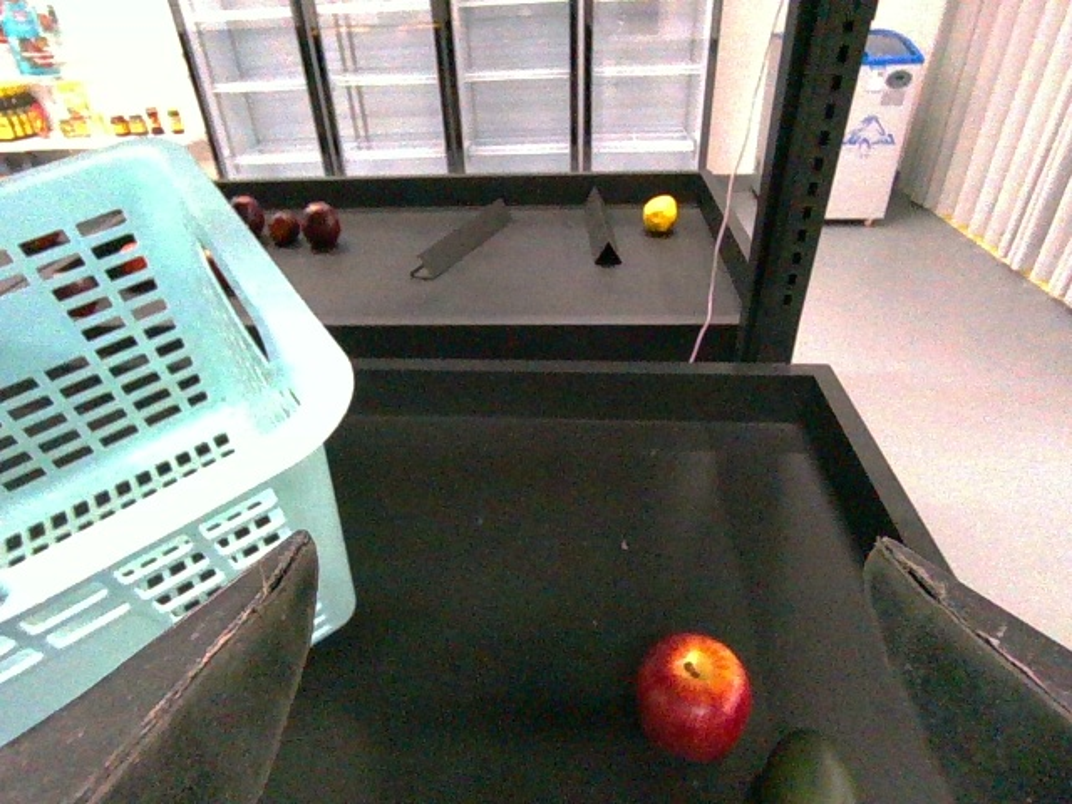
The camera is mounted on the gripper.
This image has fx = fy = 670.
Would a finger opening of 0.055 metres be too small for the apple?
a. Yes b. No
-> a
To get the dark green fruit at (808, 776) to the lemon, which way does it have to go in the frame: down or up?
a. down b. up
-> b
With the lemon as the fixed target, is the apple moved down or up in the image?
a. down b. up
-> b
